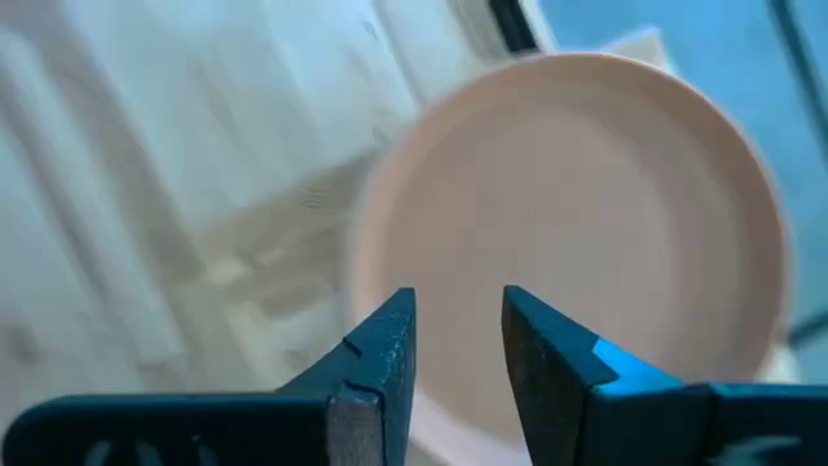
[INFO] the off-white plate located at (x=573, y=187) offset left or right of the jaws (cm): 6 right
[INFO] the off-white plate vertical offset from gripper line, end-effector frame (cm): 1 up
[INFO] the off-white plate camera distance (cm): 19
